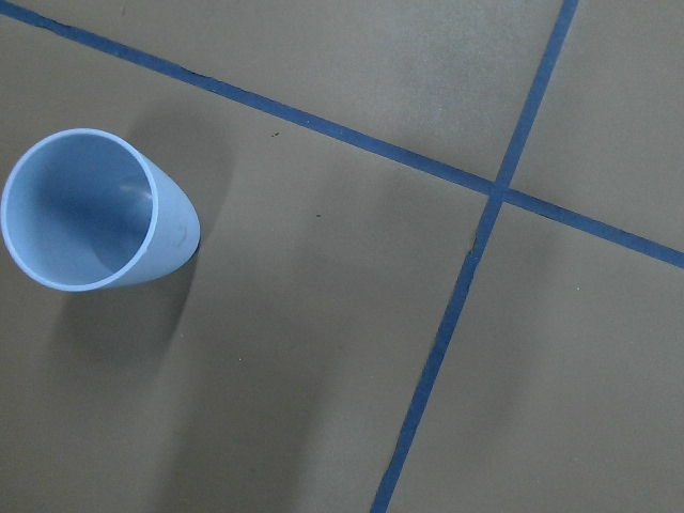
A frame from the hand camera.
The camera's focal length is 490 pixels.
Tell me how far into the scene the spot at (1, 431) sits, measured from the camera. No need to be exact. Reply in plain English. Looking through the camera, the spot at (1, 431) is about 13 inches away.
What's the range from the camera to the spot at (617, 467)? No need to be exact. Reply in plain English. The distance from the camera to the spot at (617, 467) comes out to 13 inches.
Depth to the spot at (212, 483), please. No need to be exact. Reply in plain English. The spot at (212, 483) sits 13 inches from the camera.
